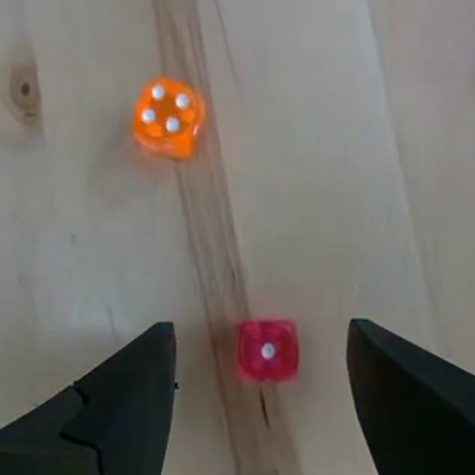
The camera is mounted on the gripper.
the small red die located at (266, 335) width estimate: 1.4 cm
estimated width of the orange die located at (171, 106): 1.6 cm
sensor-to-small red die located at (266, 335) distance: 10.9 cm
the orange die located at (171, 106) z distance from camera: 11.2 cm
